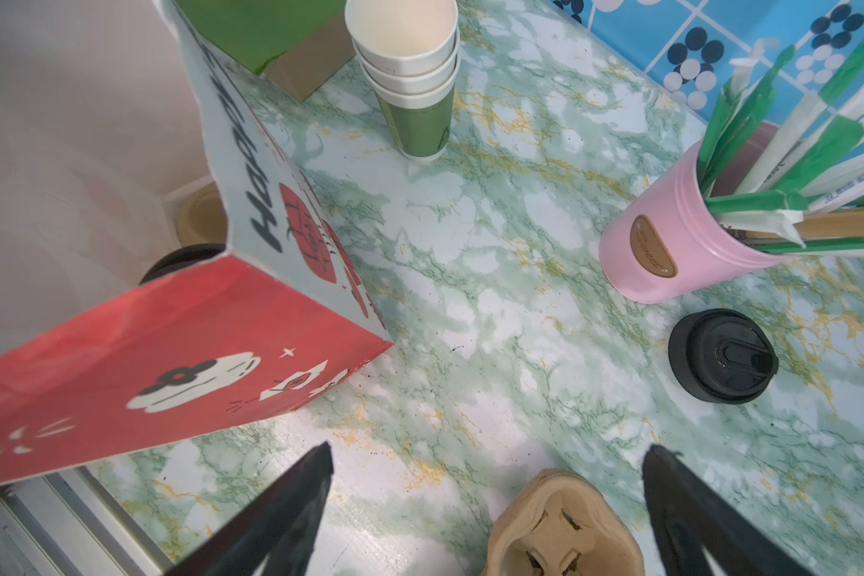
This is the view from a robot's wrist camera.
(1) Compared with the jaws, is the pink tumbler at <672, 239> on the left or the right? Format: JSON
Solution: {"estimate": "right"}
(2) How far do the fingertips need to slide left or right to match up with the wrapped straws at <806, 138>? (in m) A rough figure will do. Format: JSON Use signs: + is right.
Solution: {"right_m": 0.18}
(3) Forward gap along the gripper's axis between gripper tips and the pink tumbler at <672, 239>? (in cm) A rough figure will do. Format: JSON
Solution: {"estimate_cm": 18}
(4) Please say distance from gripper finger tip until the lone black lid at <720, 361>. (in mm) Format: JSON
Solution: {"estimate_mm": 336}
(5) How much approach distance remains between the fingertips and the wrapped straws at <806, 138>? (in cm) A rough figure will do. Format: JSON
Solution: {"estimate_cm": 13}
